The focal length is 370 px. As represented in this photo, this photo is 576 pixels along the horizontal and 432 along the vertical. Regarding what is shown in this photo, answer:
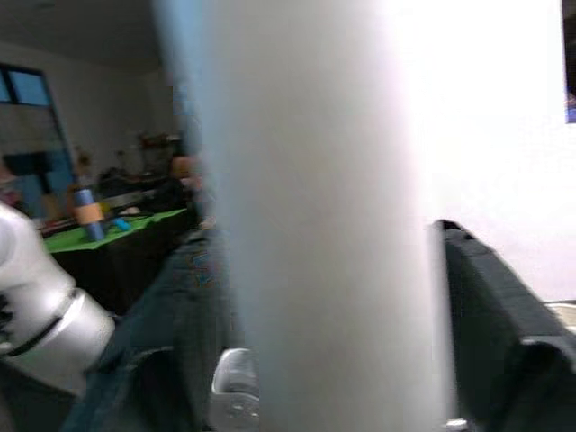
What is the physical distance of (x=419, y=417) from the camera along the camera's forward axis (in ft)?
0.209

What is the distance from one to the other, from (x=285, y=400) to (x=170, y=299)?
28 millimetres

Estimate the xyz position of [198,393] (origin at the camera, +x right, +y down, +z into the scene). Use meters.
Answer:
(-0.017, 0.035, 0.069)

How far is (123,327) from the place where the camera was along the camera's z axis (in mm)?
63

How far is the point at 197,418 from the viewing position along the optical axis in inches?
2.66

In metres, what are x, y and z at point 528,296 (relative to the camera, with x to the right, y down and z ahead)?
(0.044, 0.015, 0.066)

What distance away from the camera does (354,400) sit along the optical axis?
0.060m

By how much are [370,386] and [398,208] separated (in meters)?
0.029

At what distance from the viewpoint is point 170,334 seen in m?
0.064

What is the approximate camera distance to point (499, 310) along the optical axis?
0.205ft

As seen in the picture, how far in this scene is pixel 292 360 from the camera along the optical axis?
58 mm

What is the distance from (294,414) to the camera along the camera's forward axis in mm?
62

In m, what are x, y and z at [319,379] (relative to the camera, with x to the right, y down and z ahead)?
(0.005, 0.027, 0.059)

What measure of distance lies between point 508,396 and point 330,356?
0.111 ft

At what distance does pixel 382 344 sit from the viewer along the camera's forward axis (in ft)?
0.184

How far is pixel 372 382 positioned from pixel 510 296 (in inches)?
1.17
